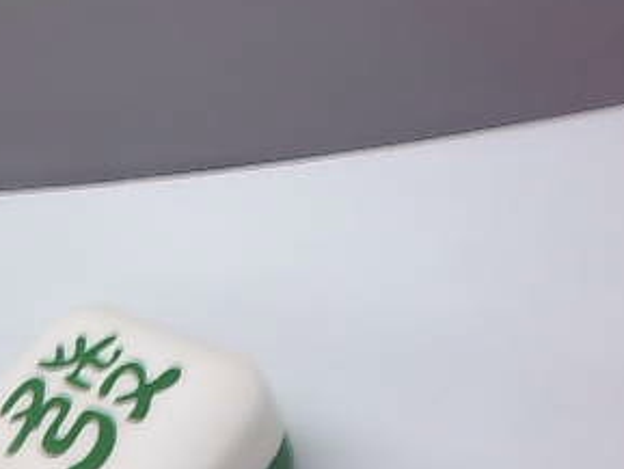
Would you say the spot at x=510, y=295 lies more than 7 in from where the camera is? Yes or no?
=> Yes.
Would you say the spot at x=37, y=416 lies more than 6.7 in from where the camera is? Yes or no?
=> Yes.
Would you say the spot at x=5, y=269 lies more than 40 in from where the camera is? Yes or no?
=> No.
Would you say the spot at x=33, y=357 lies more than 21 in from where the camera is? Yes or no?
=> No.
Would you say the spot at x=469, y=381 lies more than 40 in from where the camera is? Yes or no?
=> No.
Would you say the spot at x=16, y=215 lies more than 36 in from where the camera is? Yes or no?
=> No.
